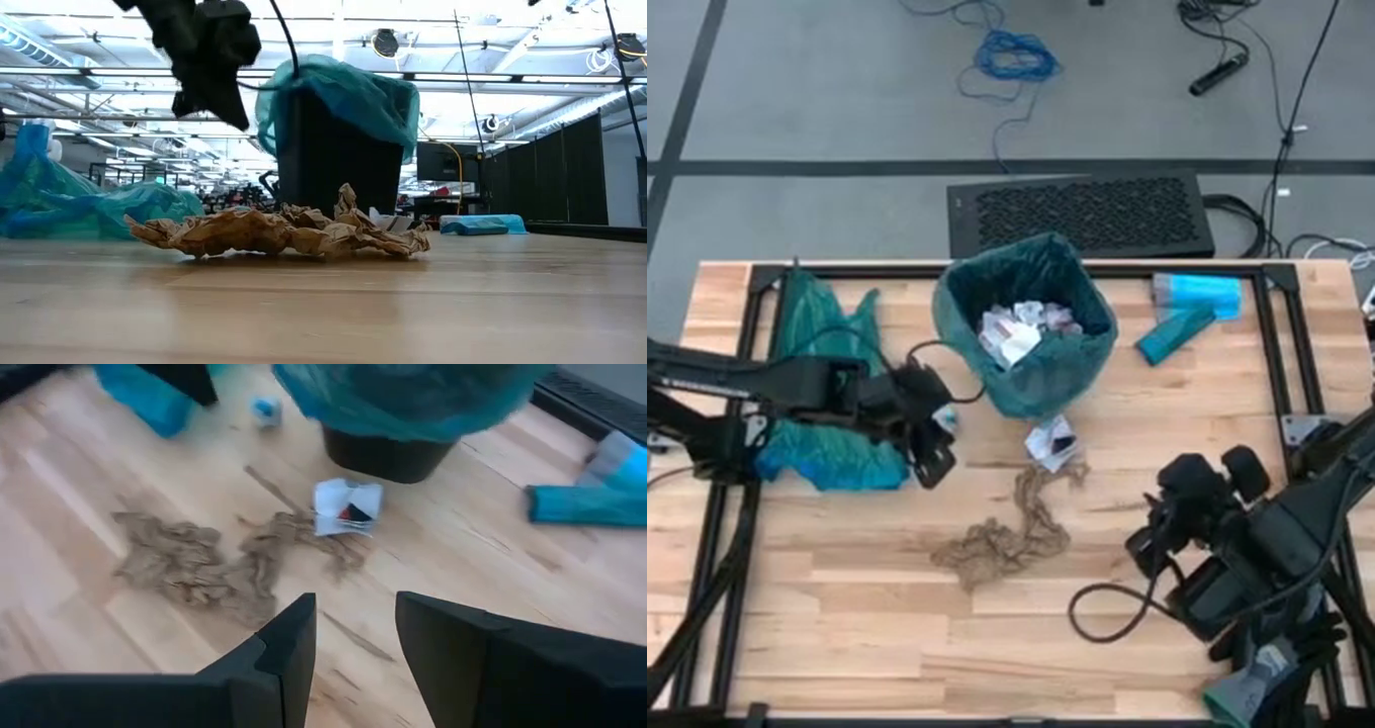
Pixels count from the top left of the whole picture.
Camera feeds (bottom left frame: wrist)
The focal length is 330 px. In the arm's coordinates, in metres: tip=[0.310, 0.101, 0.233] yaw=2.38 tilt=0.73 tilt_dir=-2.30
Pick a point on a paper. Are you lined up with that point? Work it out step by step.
Paper: pixel (203, 561)
Where the gripper would land, going straight down: (341, 651)
Offset right in the image ≈ -0.146 m
Offset up in the image ≈ 0.090 m
Image right, in the arm's axes = (cos(yaw), sin(yaw)) = (cos(2.38), sin(2.38)) = (-0.724, 0.690)
Image up, in the arm's axes = (-sin(yaw), cos(yaw)) = (-0.690, -0.724)
Move = offset right × image right + offset up × image up = -0.146 × (-0.724, 0.690) + 0.090 × (-0.690, -0.724) = (0.044, -0.166) m
Goal = tip + move = (0.310, 0.101) + (0.044, -0.166) = (0.354, -0.065) m
Distance to move = √(0.044² + (-0.166)²) = 0.172 m
Lined up (within 0.02 m)? 0.172 ≥ 0.02, so no
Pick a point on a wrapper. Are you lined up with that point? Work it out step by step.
Wrapper: pixel (346, 507)
Where the gripper would land, going straight down: (341, 651)
Offset right in the image ≈ 0.007 m
Offset up in the image ≈ 0.160 m
Image right, in the arm's axes = (cos(yaw), sin(yaw)) = (cos(2.38), sin(2.38)) = (-0.724, 0.690)
Image up, in the arm's axes = (-sin(yaw), cos(yaw)) = (-0.690, -0.724)
Move = offset right × image right + offset up × image up = 0.007 × (-0.724, 0.690) + 0.160 × (-0.690, -0.724) = (-0.115, -0.111) m
Goal = tip + move = (0.310, 0.101) + (-0.115, -0.111) = (0.195, -0.010) m
Distance to move = √((-0.115)² + (-0.111)²) = 0.160 m
Lined up (within 0.02 m)? 0.160 ≥ 0.02, so no
